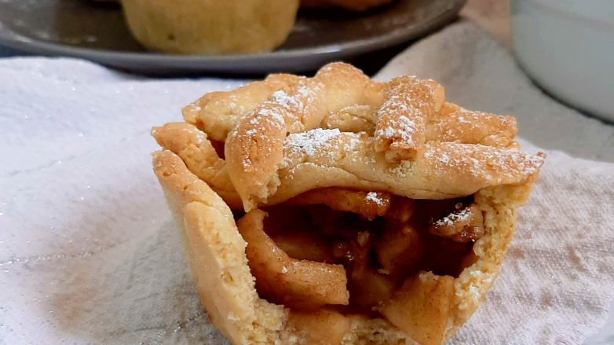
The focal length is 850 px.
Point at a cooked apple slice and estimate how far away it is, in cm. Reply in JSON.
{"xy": [289, 271], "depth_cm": 15.5}
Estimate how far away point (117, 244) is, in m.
0.192
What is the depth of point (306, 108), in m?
0.172
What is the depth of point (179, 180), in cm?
15.8
